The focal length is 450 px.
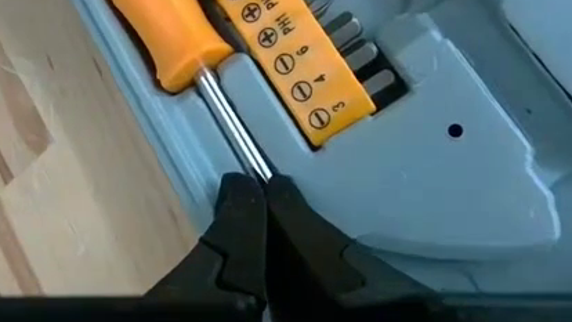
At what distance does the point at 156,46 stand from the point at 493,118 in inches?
2.80

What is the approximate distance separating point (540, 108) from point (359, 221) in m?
0.041

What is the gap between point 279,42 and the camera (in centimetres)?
9.8

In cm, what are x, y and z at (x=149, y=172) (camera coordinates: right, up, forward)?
(-3.2, -0.3, 10.2)

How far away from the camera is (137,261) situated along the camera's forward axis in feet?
0.344

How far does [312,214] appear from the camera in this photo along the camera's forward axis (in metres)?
0.086

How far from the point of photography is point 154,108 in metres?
0.098

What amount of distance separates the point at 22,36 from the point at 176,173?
0.055 metres

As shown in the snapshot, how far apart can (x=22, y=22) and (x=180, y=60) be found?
47 mm

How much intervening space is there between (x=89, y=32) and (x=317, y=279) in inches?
3.11

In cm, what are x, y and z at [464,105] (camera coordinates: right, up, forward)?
(3.5, 1.1, 9.3)

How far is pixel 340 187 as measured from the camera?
0.097 m

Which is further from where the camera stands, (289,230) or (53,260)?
(53,260)

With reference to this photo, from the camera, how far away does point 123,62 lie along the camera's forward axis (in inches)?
3.90

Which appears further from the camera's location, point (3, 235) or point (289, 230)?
point (3, 235)

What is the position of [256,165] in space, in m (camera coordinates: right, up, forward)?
(-0.007, -0.001, 0.100)

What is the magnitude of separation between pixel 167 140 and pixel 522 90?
0.074 meters

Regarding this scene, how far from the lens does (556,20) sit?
0.293ft

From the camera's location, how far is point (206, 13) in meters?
0.103

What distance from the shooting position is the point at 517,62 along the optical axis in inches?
3.69

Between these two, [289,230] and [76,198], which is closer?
[289,230]
